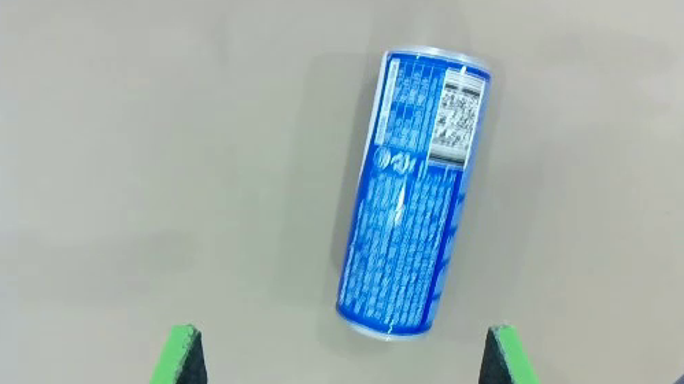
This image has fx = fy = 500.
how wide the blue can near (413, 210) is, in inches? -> Maybe 2.0 inches.
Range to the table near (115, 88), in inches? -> It's 10.1 inches away.
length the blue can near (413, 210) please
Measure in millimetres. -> It's 135 millimetres long.
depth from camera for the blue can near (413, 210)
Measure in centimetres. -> It's about 22.2 centimetres away.
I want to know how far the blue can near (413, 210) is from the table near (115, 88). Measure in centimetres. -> About 18.0 centimetres.
